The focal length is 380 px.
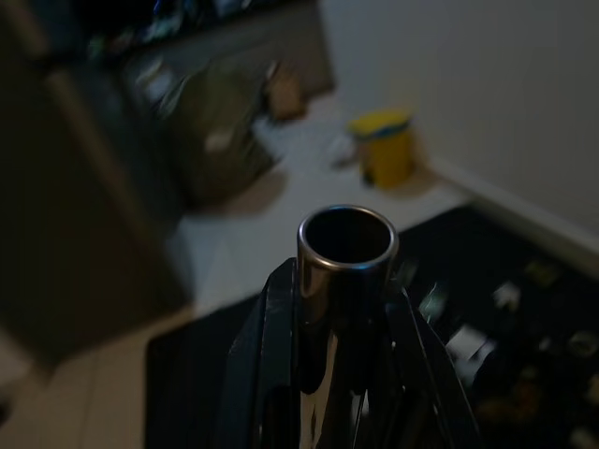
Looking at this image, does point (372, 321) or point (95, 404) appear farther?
point (95, 404)

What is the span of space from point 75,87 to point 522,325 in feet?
3.56

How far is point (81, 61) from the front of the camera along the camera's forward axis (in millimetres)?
946

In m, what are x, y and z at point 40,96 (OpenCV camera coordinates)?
(-0.555, -0.270, 0.803)

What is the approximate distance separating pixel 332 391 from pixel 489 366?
0.69m

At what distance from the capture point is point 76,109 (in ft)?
2.70

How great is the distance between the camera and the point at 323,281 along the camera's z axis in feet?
0.24

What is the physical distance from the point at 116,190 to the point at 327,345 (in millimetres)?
934

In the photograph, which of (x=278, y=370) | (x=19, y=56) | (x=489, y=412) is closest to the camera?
(x=278, y=370)

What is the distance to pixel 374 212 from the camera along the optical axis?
8.2 cm

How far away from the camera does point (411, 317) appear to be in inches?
3.19

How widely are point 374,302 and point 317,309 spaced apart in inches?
0.44

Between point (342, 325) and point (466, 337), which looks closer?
point (342, 325)

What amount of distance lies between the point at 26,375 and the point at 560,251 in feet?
4.51

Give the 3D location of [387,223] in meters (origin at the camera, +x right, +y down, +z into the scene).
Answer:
(0.018, 0.000, 0.079)

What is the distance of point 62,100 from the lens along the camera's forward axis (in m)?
0.81

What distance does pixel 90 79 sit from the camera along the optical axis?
95.0 centimetres

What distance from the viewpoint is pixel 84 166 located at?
856mm

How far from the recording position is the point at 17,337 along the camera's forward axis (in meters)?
0.96

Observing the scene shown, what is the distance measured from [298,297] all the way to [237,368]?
0.02 metres

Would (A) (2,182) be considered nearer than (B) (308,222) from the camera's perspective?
No

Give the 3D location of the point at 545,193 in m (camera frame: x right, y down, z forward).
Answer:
(0.586, -0.073, 0.907)

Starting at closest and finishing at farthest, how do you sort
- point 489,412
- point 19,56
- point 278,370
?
point 278,370 → point 489,412 → point 19,56
